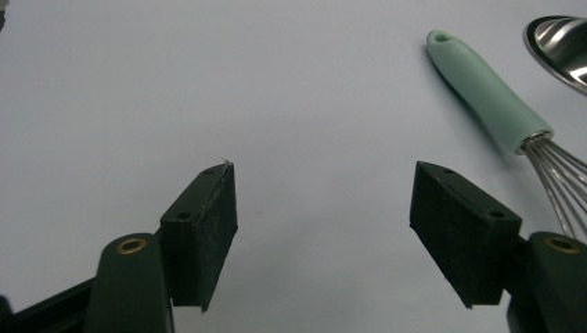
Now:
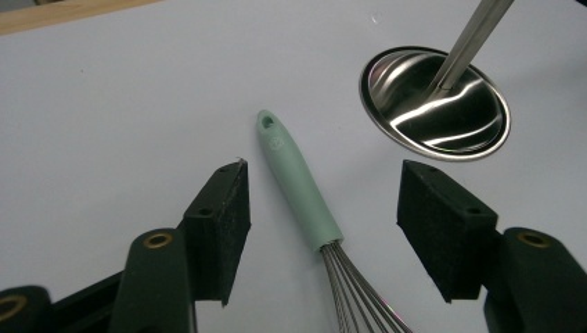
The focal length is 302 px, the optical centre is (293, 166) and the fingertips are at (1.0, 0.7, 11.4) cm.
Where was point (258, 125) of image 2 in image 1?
[429, 40]
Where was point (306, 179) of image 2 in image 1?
[493, 79]
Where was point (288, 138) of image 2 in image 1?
[467, 47]
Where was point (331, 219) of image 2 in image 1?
[531, 114]
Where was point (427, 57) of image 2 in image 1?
out of view
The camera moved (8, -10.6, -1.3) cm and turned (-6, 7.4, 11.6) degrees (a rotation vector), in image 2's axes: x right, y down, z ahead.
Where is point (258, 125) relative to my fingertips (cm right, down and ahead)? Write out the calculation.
Same point in image 1: (429, 40)
Lens distortion: small
With the camera's turn undone = (429, 40) rotated by (6, -7.4, -11.6) degrees = (360, -14)
Shift in y = -14 − 125 = -139 px
Pixels from centre = -14 − 166 = -180 px
Depth = (focal length × move down − pixels from centre × move ahead) / shift = (302 × (-10.6) − (-180) × (-1.3)) / (-139) = (-3201.2 − 234) / (-139) = -3435.2 / (-139) = 24.7 cm
Right of the camera = (x − centre x) × depth / focal length = (258 − 293) × 24.7 / 302 = -2.9 cm
Down from the camera = (y − centre y) × depth / focal length = (125 − 166) × 24.7 / 302 = -3.4 cm
From the fingertips = (right, down, depth) − fingertips = (-2.9, -3.4, 24.7) − (1.0, 0.7, 11.4) = (-3.9, -4.1, 13.3) cm
Is that point where the fingertips would close? no
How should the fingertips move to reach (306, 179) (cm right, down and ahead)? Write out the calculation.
Same point in image 1: (493, 79)
Lens distortion: small
With the camera's turn undone = (493, 79) rotated by (6, -7.4, -11.6) degrees = (425, 17)
Shift in y = 17 − 179 = -162 px
Pixels from centre = 17 − 166 = -149 px
Depth = (focal length × move down − pixels from centre × move ahead) / shift = (302 × (-10.6) − (-149) × (-1.3)) / (-162) = (-3201.2 − 193.7) / (-162) = -3394.9 / (-162) = 21.0 cm
Right of the camera = (x − centre x) × depth / focal length = (306 − 293) × 21.0 / 302 = 0.9 cm
Down from the camera = (y − centre y) × depth / focal length = (179 − 166) × 21.0 / 302 = 0.9 cm
From the fingertips = (right, down, depth) − fingertips = (0.9, 0.9, 21.0) − (1.0, 0.7, 11.4) = (-0.1, 0.2, 9.6) cm
Is that point where the fingertips would close? no
